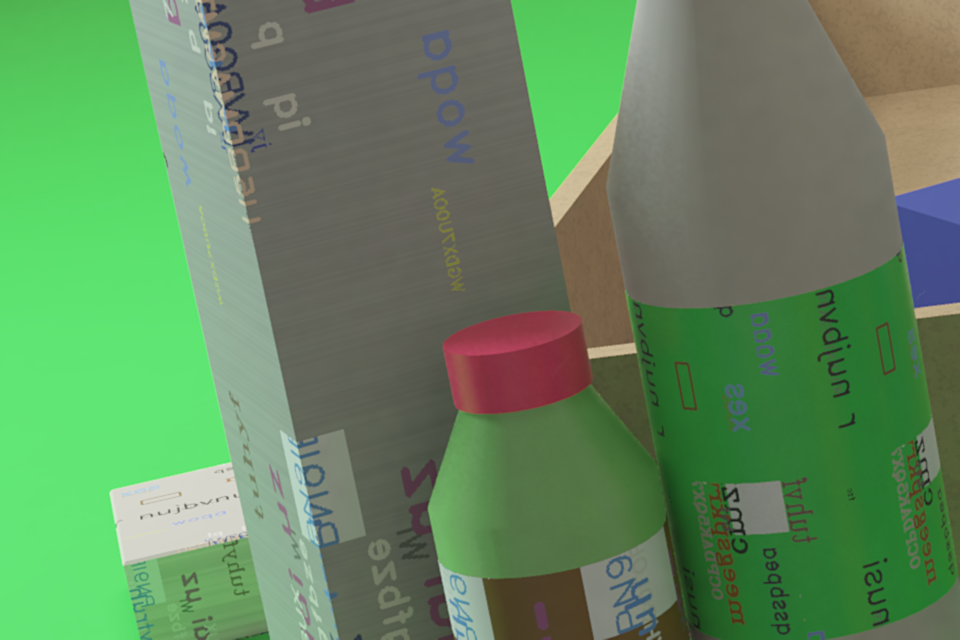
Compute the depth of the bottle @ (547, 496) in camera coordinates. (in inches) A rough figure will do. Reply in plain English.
Relative to the camera, the bottle @ (547, 496) sits at a depth of 28 in.
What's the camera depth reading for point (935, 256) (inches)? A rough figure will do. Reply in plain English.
Point (935, 256) has a depth from the camera of 38 in.
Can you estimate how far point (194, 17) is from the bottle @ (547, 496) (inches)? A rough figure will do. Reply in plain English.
The direct distance between the bottle @ (547, 496) and point (194, 17) works out to 5 in.
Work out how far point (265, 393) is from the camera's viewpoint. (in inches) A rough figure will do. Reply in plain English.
Judging by eye, point (265, 393) is 30 in from the camera.
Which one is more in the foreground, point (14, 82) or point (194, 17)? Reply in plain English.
Of point (14, 82) and point (194, 17), the shallower in depth is point (194, 17).
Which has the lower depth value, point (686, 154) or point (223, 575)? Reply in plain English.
Checking point (686, 154) against point (223, 575), the one with less depth is point (686, 154).
